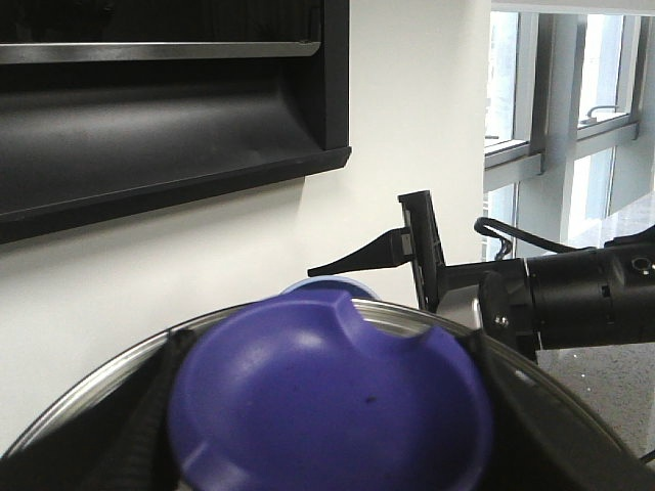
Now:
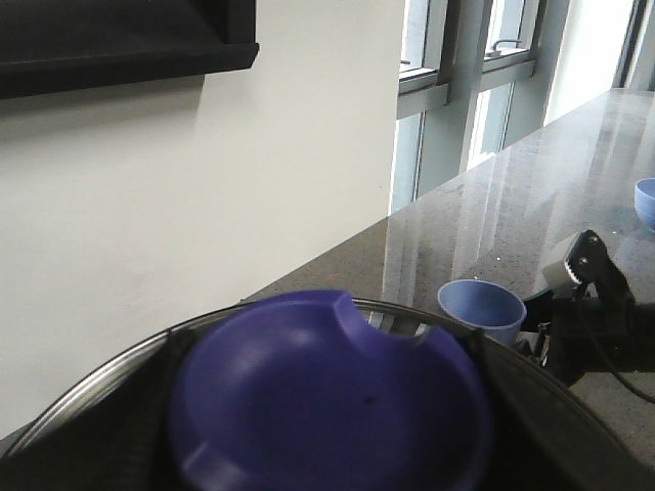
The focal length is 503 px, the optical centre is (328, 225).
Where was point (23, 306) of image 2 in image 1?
hidden
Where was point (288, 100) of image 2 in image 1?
[378, 188]
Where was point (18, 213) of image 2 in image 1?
[160, 295]
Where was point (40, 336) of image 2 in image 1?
hidden
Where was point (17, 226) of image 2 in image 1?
[159, 306]
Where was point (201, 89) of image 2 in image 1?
[302, 186]
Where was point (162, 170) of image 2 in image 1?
[270, 255]
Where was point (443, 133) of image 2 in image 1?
[539, 201]
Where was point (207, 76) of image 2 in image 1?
[307, 177]
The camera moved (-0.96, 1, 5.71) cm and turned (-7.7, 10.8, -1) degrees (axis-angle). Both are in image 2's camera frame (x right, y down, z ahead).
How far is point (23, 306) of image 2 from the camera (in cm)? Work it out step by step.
Match in image 1: hidden, so can't triangulate
Depth by eye ≈ 43.5 cm
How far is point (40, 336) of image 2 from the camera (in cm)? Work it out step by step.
Match in image 1: hidden, so can't triangulate
Depth by eye ≈ 45.5 cm
